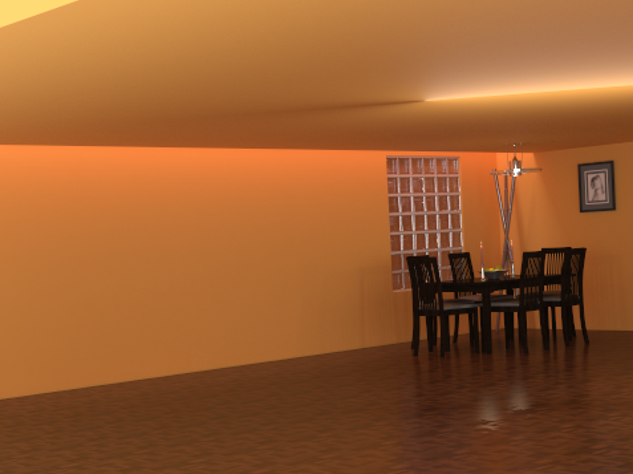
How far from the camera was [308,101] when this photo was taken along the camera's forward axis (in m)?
6.31

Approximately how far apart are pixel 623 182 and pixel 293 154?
3176 millimetres

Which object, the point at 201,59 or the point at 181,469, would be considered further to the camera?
the point at 181,469

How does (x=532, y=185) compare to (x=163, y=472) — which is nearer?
(x=163, y=472)

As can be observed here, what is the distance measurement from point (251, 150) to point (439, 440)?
452cm

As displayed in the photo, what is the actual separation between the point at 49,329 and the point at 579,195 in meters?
5.52

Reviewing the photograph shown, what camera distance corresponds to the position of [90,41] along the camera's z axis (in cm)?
410

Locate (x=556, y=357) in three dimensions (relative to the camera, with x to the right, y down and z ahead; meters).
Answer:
(1.79, 0.91, 9.10)

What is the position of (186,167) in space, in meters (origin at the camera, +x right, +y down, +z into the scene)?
(-1.02, -0.54, 9.20)

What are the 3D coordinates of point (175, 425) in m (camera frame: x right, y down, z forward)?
(-0.77, 1.04, 6.42)

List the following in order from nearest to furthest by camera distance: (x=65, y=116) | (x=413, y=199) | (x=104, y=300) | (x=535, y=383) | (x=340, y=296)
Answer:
1. (x=65, y=116)
2. (x=535, y=383)
3. (x=104, y=300)
4. (x=340, y=296)
5. (x=413, y=199)

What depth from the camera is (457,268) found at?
1162 centimetres

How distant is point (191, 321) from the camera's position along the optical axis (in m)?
9.17

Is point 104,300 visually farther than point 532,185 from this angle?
No

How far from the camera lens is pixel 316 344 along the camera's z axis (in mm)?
10169

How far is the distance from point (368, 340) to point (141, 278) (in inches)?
103

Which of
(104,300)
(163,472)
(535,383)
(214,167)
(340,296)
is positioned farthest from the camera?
(340,296)

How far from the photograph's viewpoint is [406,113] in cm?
727

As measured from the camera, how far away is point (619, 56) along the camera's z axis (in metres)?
5.43

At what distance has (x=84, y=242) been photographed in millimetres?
8474

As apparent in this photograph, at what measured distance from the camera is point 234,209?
31.3 ft

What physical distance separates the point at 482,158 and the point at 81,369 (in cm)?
516

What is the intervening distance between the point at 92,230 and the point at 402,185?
11.7 ft
